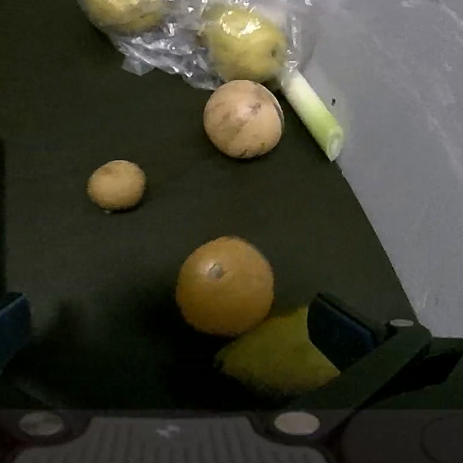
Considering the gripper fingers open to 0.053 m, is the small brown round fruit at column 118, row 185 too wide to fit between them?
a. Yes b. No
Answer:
b
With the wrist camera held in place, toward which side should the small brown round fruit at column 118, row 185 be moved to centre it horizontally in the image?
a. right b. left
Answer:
a
